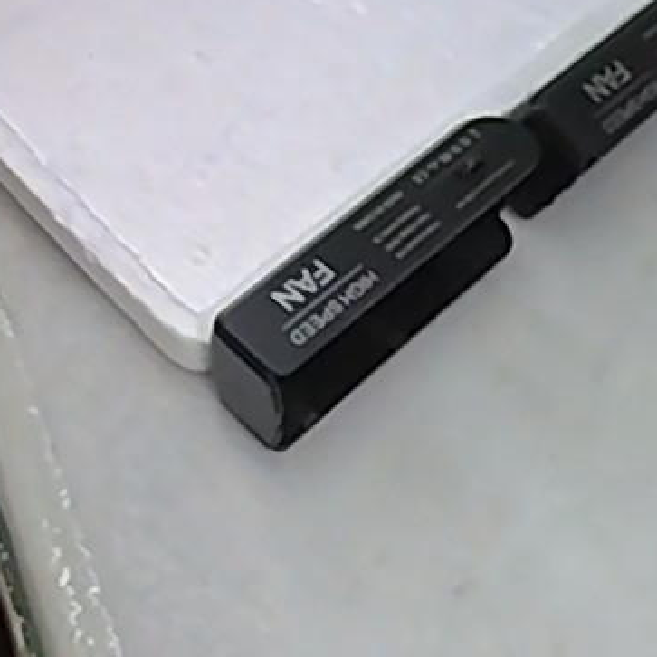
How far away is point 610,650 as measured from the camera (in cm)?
28.1

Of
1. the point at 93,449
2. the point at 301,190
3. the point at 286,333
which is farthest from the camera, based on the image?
the point at 301,190

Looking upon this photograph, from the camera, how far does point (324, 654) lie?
275mm

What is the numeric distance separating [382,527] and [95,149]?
0.14m

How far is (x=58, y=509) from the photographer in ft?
0.95

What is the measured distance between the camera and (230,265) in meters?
0.31

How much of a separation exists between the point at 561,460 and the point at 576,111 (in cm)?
9.7

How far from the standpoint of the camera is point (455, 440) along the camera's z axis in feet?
1.01

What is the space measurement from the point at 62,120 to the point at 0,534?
12.7 centimetres

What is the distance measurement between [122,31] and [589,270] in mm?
167

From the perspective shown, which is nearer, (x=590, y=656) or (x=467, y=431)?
(x=590, y=656)

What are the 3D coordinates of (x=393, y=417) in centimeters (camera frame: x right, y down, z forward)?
(1.7, 2.4, 30.9)

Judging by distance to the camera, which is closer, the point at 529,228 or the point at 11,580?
the point at 11,580

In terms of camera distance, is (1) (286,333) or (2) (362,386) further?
(2) (362,386)

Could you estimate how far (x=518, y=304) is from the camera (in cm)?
33.2

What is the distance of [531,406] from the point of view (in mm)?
316

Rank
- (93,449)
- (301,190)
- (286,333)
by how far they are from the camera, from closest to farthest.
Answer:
(286,333) < (93,449) < (301,190)

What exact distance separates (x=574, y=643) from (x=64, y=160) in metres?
0.19

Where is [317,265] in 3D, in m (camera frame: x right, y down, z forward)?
(-0.003, -0.016, 0.280)

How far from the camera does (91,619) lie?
0.28 m

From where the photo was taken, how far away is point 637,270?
1.129ft

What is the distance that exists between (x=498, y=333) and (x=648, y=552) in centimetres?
7.0

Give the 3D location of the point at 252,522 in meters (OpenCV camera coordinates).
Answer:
(-0.020, 0.050, 0.290)
